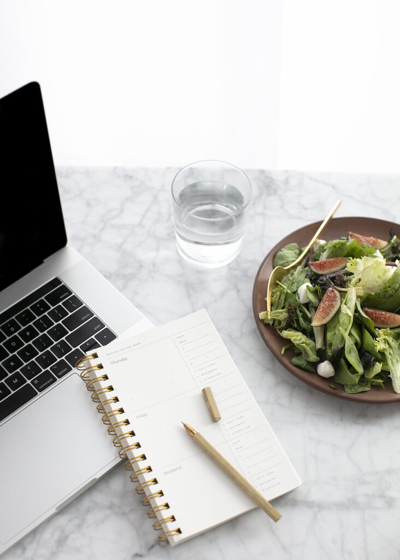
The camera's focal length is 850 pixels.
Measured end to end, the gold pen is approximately 11.4 centimetres.
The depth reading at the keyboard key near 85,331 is 80.0 centimetres.
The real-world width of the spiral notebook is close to 12.5 centimetres.
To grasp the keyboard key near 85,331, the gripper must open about 2.7 centimetres.
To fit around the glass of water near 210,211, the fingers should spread 7.4 centimetres.
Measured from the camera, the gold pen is 71.7 centimetres away.
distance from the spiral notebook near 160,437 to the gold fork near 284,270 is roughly 21.0 centimetres
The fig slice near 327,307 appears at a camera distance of 77.4 centimetres.
